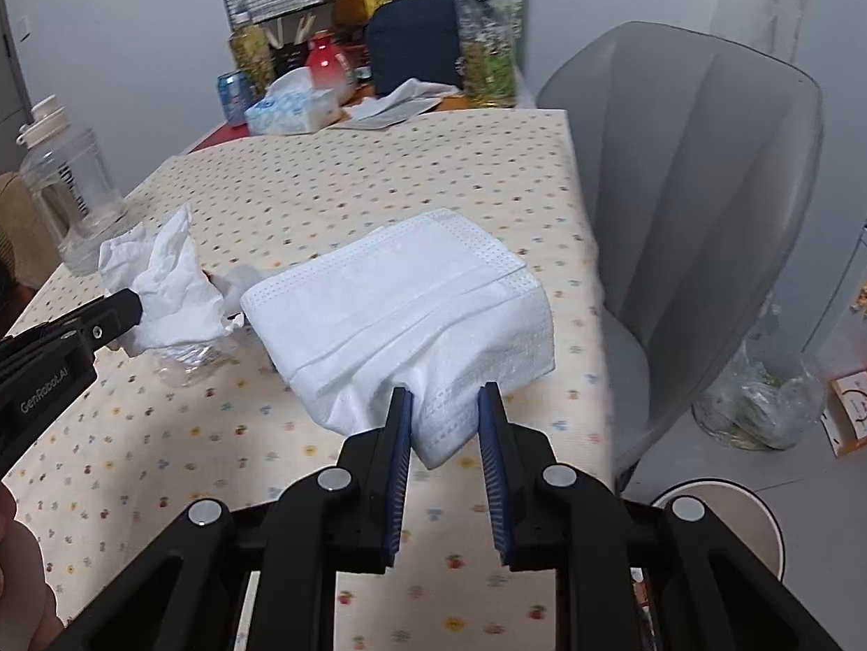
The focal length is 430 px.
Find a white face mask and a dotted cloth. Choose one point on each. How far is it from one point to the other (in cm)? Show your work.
White face mask: at (427, 303), depth ≈ 14.8 cm
Dotted cloth: at (450, 632), depth ≈ 14.7 cm
Difference in the image plane ≈ 15.0 cm
Depth difference = 14.8 − 14.7 = 0.1 cm
Total distance = √(difference in the image plane² + depth difference²) = √(15.0² + 0.1²) = 15.0 cm
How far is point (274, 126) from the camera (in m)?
0.631
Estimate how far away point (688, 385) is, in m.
0.457
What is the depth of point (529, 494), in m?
0.074
